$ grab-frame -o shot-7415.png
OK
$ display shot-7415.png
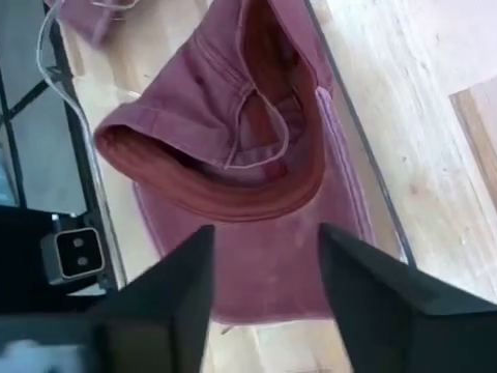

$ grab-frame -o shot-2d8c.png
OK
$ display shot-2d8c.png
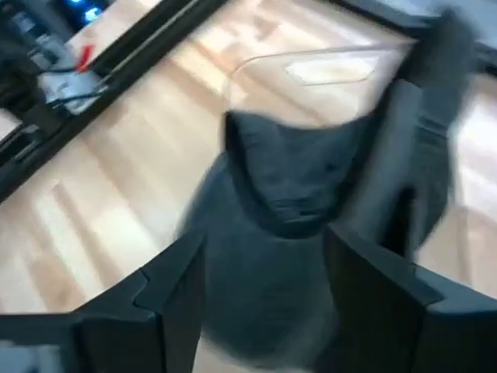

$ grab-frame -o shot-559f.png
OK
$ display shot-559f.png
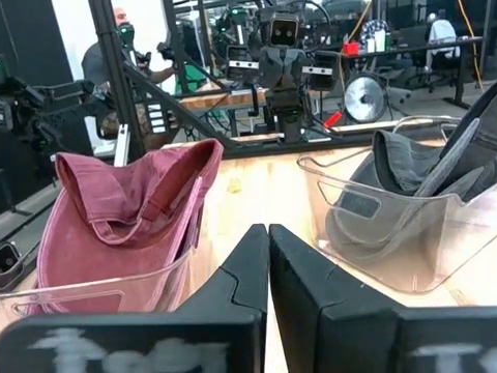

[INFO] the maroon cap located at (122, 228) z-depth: 360 millimetres
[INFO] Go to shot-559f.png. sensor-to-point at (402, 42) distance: 3859 millimetres
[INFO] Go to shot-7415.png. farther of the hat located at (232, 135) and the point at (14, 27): the point at (14, 27)
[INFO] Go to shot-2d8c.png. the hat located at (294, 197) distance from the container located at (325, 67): 201 millimetres
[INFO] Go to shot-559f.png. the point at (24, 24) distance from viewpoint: 2945 millimetres
